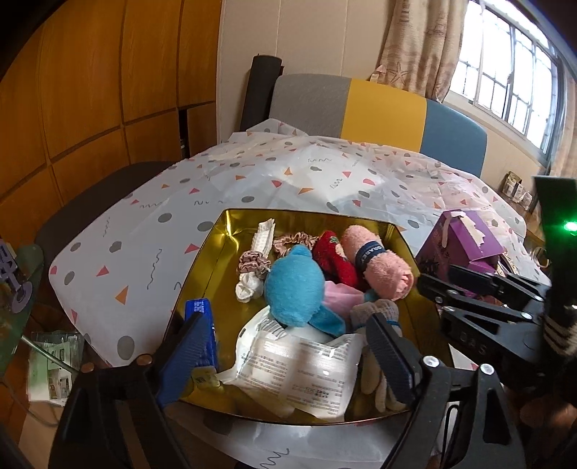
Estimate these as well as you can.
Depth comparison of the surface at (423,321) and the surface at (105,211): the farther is the surface at (105,211).
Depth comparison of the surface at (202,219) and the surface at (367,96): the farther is the surface at (367,96).
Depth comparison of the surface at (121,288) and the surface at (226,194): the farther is the surface at (226,194).
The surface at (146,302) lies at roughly 0.252 m from the camera.
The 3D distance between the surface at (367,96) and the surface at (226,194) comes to 0.853 m.
